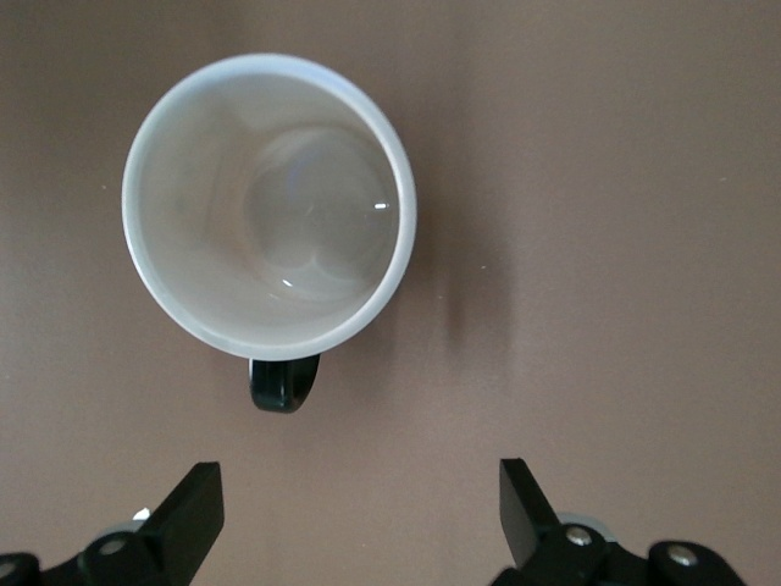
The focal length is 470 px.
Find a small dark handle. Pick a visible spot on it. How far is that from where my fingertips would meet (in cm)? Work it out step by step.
Where the fingertips would meet: pixel (362, 467), depth ≈ 16.4 cm
Small dark handle: pixel (281, 385), depth ≈ 18.0 cm
Forward = object depth - fingertip depth = 18.0 - 16.4 = 1.6 cm
Right of the fingertips ≈ -3.2 cm
Down from the fingertips ≈ -2.5 cm
Distance = sqrt(forward^2 + right^2 + down^2) = sqrt(1.6^2 + (-3.2)^2 + (-2.5)^2) = 4.4 cm
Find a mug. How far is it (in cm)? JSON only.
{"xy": [270, 213], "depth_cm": 23.2}
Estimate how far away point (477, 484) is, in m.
0.245
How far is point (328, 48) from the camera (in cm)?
21.9
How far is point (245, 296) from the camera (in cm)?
19.7
